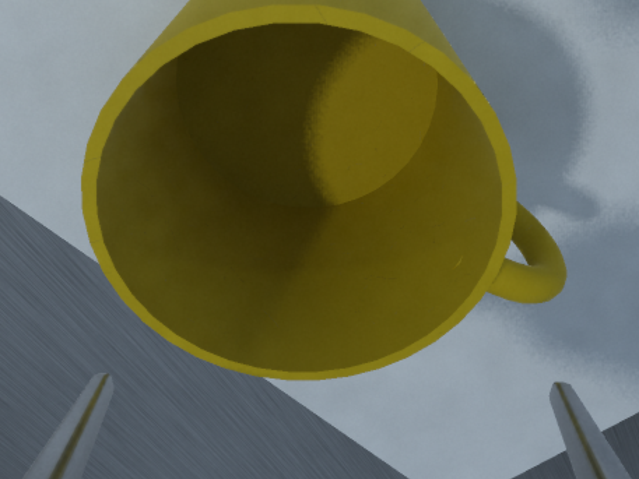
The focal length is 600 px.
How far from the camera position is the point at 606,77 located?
0.646 feet

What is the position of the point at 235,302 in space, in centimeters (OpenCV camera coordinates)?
(-2.3, 1.7, 16.6)

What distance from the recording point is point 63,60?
19.4 cm

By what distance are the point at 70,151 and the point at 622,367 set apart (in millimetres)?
246

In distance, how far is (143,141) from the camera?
0.158 m

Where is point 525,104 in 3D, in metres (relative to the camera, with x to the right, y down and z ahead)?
(0.069, -0.045, 0.202)

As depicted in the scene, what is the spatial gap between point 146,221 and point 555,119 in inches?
5.48

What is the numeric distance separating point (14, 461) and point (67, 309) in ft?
0.362

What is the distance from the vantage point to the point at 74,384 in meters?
0.275

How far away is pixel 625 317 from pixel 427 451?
0.377ft

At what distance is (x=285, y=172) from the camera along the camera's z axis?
0.211 m

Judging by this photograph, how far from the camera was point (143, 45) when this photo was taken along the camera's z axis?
191 mm

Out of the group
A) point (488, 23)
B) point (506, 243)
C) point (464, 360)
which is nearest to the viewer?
point (506, 243)

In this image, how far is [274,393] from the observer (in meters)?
0.278

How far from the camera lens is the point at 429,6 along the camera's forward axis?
18.5cm

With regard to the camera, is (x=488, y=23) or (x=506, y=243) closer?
(x=506, y=243)
